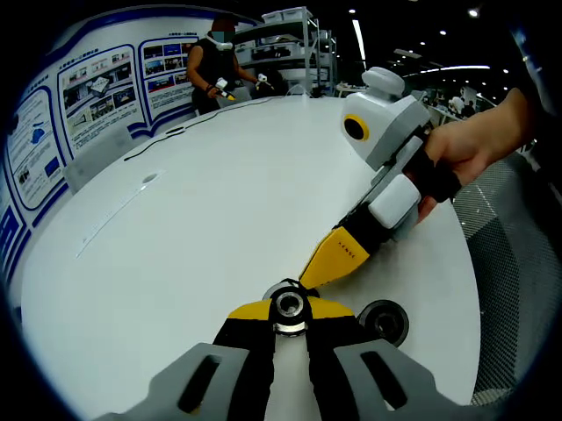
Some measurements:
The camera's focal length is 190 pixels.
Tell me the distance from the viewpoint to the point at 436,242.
approx. 170 mm

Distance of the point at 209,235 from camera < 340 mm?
yes

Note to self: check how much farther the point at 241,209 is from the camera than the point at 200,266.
approx. 64 mm

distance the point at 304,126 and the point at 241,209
approx. 408 mm

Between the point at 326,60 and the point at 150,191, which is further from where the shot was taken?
the point at 326,60

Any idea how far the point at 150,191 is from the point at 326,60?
approx. 3591 mm

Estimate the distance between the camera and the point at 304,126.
approx. 525 mm

